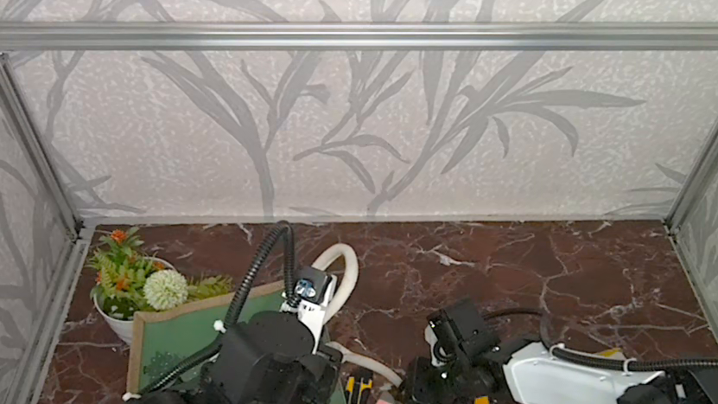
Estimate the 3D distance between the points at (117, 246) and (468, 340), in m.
0.535
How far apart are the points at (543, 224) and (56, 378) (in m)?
0.912
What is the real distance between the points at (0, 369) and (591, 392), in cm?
91.3
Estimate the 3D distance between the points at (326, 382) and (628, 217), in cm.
90.3
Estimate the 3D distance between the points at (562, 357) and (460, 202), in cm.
64.9
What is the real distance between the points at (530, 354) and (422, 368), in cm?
21.0
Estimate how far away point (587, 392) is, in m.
0.600
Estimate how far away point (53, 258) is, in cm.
122.5
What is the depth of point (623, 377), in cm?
57.3
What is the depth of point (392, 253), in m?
1.186
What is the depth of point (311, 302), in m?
0.582
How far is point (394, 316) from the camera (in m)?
1.091
